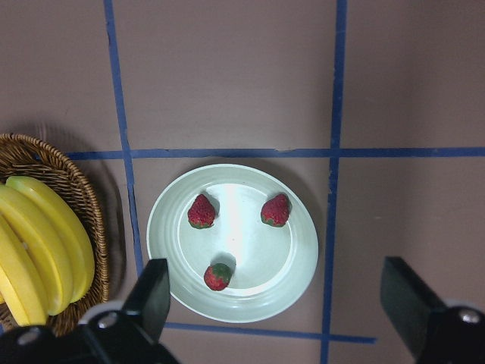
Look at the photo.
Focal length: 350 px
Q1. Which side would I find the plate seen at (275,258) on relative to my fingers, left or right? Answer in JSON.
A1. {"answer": "right"}

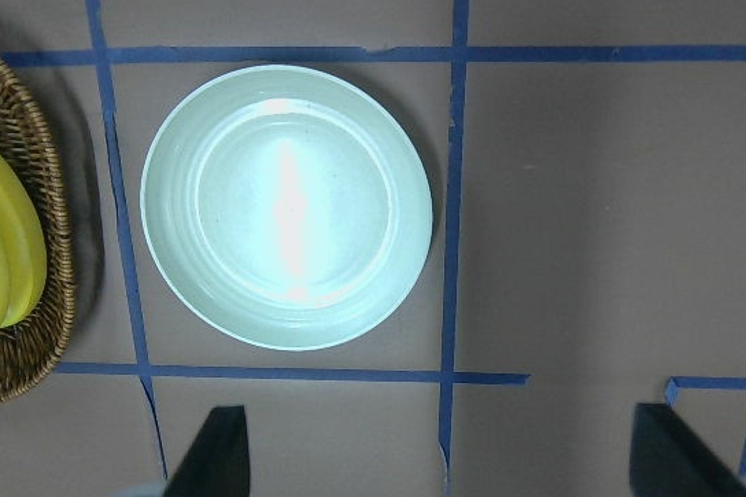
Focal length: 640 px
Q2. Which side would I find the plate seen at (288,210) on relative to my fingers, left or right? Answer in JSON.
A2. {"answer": "left"}

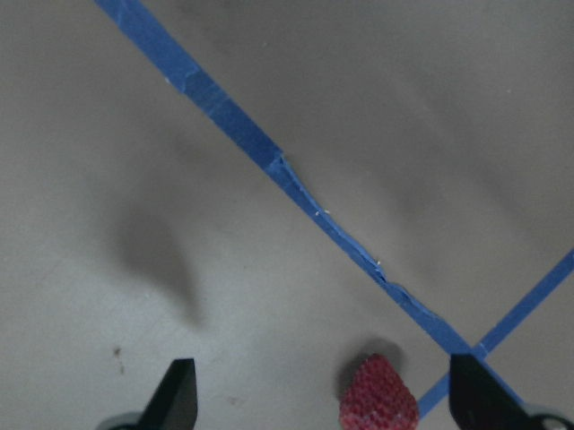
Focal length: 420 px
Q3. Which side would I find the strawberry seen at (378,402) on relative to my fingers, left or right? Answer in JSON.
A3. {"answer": "right"}

